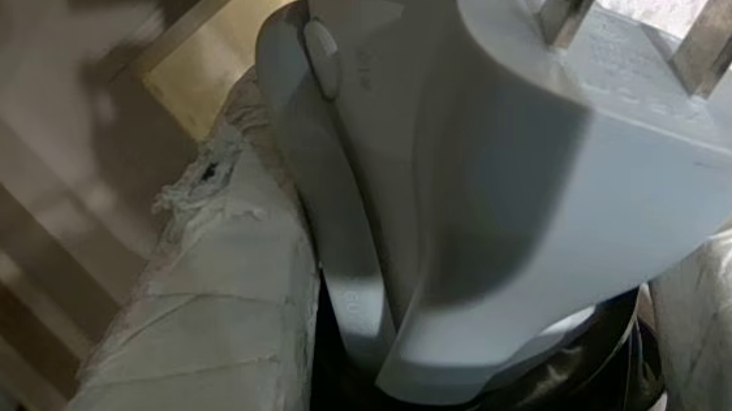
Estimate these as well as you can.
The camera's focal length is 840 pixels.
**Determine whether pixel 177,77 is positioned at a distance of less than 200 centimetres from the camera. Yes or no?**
yes

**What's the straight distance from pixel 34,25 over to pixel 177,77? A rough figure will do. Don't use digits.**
thirteen centimetres

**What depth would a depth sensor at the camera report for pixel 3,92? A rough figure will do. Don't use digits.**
seventy-four centimetres

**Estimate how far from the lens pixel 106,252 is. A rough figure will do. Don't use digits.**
seventy-seven centimetres

